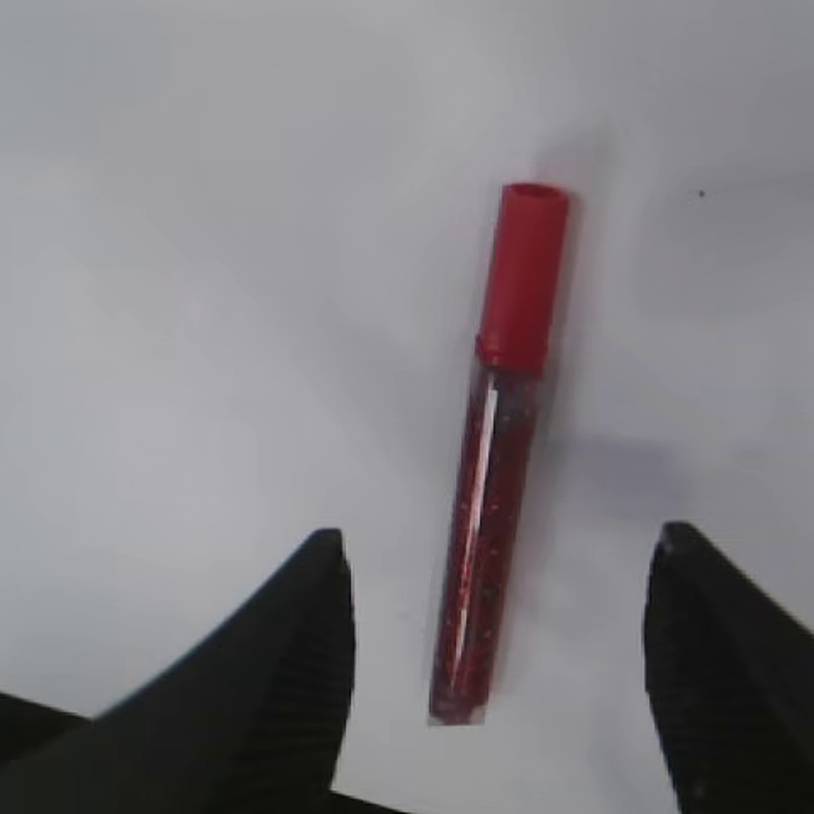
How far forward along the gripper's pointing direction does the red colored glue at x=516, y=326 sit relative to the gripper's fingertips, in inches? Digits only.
1.7

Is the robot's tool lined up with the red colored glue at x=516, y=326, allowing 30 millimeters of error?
yes

